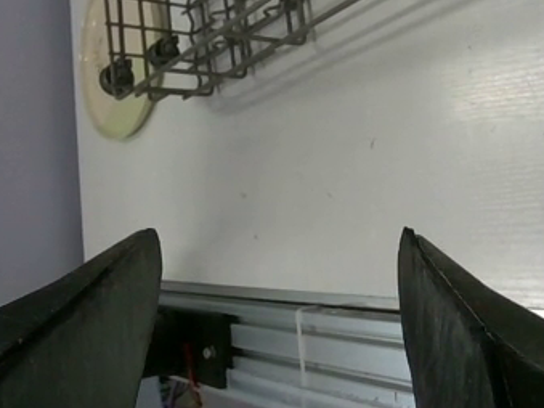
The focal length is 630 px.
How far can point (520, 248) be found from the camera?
0.361 meters

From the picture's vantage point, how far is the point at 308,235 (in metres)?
0.508

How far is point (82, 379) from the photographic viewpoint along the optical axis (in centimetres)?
10.1

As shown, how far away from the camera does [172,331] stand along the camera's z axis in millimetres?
655

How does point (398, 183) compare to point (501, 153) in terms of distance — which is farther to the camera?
point (398, 183)

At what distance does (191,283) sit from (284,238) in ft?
0.540

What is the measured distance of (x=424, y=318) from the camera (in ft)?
0.377

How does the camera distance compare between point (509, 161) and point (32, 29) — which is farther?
point (32, 29)

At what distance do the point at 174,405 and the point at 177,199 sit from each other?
0.717 feet

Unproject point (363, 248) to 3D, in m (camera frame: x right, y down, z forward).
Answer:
(0.067, 0.032, 0.460)

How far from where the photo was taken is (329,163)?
0.484 metres

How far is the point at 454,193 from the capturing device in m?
0.394

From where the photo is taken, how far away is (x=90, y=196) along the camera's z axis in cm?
85.9

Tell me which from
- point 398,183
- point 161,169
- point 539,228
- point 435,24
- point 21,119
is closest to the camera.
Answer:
point 539,228

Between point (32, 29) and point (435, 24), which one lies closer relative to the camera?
point (435, 24)

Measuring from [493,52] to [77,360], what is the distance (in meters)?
0.332

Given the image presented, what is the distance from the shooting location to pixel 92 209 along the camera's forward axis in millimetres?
856

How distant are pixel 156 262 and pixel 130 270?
0.023m

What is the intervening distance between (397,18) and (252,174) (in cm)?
20.1

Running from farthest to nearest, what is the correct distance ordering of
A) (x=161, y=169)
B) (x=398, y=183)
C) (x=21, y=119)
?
1. (x=21, y=119)
2. (x=161, y=169)
3. (x=398, y=183)

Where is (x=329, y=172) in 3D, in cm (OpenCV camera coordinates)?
(4.5, -2.4, 48.5)

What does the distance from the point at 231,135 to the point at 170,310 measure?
0.668 ft

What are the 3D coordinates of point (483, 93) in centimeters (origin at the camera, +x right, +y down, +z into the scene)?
(12.8, -6.7, 37.3)
